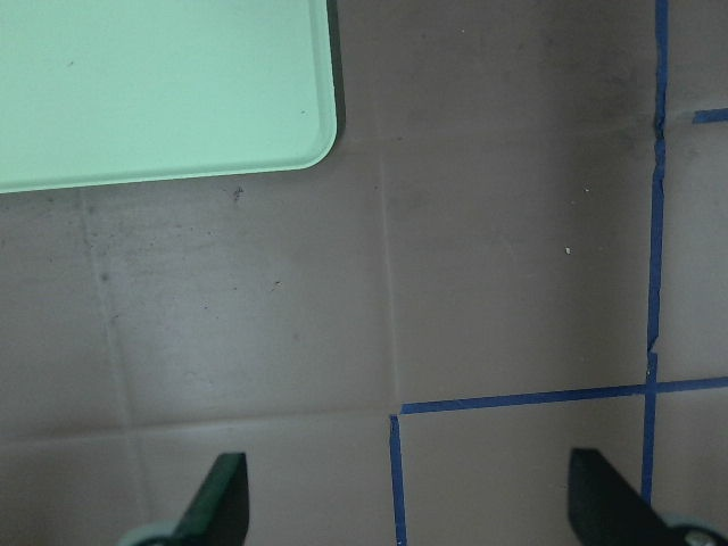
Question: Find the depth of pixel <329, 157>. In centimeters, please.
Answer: 43.6 centimeters

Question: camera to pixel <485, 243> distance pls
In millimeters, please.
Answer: 454 millimeters

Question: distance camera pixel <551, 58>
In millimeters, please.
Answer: 421 millimeters

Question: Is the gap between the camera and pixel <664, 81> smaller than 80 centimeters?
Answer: Yes

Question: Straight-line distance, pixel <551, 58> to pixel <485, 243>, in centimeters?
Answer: 15.7 centimeters

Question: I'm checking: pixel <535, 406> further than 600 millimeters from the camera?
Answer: No

